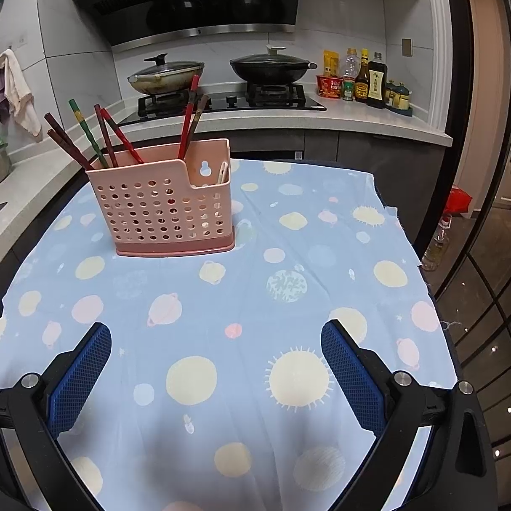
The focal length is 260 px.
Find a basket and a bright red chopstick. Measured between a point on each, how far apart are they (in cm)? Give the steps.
Basket: at (167, 206), depth ≈ 32.5 cm
Bright red chopstick: at (195, 78), depth ≈ 27.1 cm
Difference in the image plane ≈ 16.0 cm
Depth difference = 32.5 - 27.1 = 5.4 cm
Straight-line distance = sqrt(difference in the image plane^2 + depth difference^2) = sqrt(16.0^2 + 5.4^2) = 16.9 cm
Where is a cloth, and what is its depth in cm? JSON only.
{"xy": [17, 103], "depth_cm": 60.1}
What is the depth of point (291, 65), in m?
0.669
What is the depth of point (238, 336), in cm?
27.4
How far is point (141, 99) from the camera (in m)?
0.894
